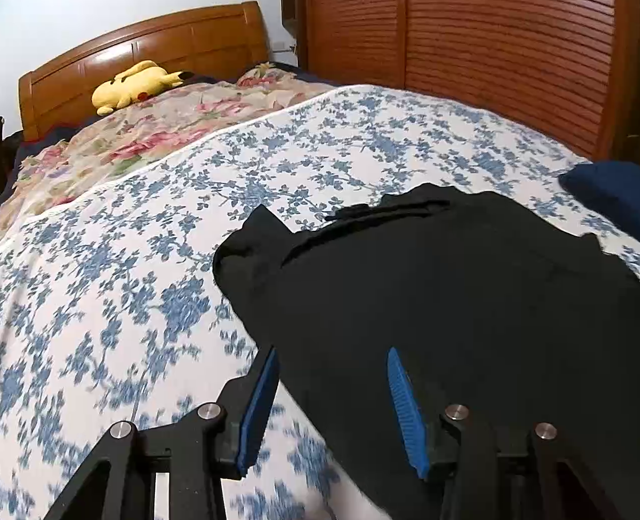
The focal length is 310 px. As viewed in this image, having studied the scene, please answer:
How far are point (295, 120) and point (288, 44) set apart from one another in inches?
55.24

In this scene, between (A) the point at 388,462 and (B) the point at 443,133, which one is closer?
(A) the point at 388,462

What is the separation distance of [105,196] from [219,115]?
0.477m

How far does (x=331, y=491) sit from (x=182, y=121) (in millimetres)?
1007

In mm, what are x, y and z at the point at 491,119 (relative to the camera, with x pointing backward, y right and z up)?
(-485, 329, 279)

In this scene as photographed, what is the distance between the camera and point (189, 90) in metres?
1.089

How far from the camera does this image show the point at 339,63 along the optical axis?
42.44 inches

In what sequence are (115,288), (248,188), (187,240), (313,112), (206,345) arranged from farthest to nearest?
(313,112) → (248,188) → (187,240) → (115,288) → (206,345)

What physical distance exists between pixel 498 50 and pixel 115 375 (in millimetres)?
900

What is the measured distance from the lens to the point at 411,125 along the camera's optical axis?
1.592 feet

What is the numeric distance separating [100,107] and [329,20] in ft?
3.537

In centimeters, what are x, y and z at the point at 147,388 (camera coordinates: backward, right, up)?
(-18.0, -12.4, -8.9)

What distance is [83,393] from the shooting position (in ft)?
0.559

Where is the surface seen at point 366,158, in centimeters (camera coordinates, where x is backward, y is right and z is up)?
(-42.4, 6.6, 14.7)

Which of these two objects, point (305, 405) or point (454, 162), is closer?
point (305, 405)

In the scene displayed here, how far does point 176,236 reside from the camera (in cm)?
32.3

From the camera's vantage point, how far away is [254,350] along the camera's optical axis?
207mm

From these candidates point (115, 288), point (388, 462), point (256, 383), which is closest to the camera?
point (256, 383)

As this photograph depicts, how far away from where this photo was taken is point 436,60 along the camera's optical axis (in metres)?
0.693

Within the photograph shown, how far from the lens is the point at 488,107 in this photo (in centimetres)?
62.8

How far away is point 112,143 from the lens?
2.634 ft

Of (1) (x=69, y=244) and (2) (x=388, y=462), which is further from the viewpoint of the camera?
(1) (x=69, y=244)

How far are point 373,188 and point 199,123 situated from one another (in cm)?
64.8
